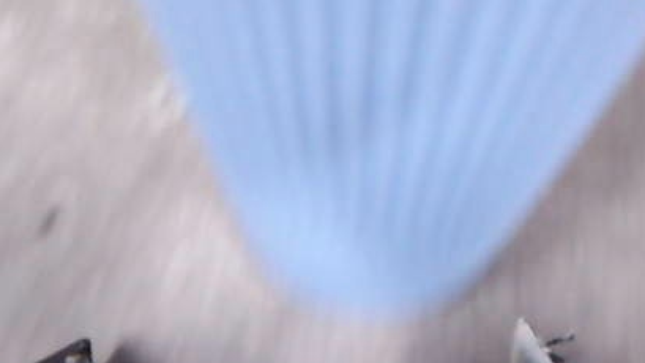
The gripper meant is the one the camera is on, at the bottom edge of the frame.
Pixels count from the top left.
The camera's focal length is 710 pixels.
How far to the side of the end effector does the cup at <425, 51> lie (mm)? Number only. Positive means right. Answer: +11
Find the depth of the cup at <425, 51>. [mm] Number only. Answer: 67
